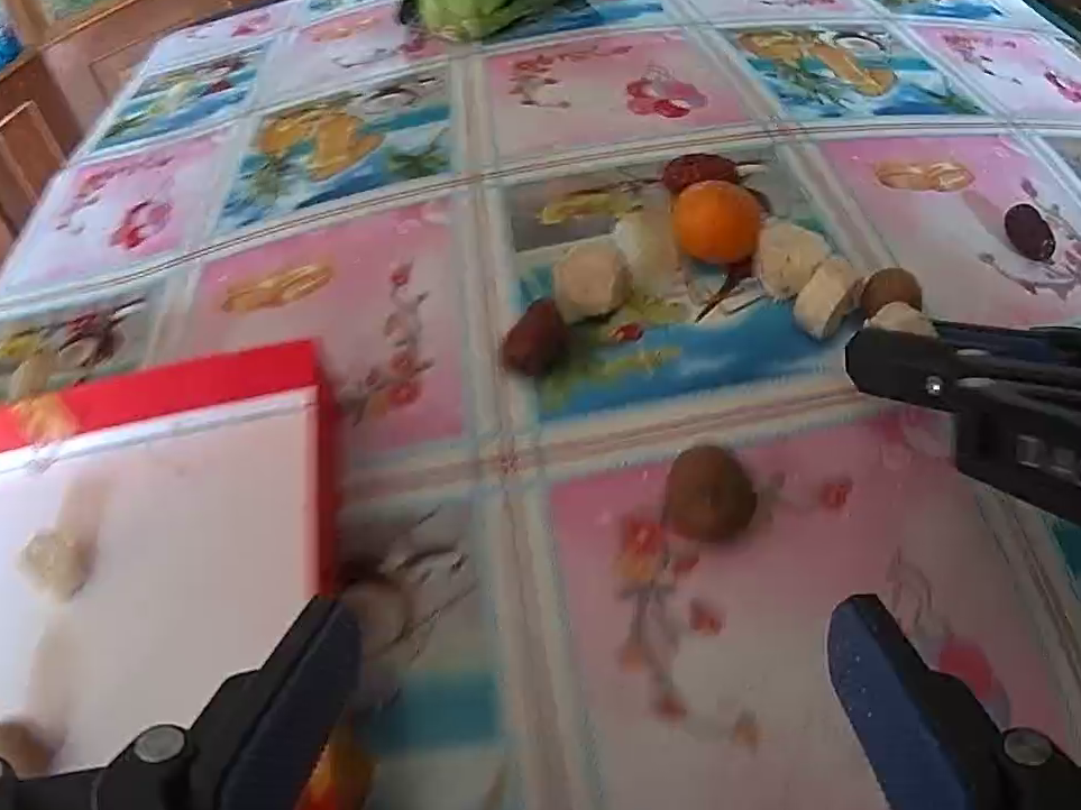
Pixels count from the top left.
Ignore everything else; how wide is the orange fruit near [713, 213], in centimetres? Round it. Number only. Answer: 3
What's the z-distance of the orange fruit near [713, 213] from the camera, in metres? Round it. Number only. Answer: 0.23
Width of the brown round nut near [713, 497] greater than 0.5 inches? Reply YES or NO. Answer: YES
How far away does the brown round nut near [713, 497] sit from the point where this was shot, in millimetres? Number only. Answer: 175
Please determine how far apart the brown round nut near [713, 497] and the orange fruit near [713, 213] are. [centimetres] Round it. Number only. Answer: 11
